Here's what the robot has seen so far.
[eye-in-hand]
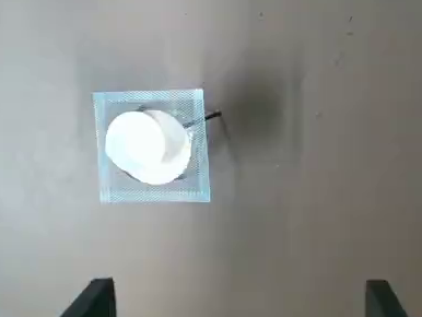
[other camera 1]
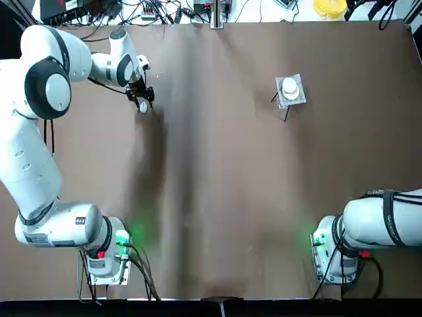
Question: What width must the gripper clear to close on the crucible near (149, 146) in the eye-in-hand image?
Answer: 0.091 metres

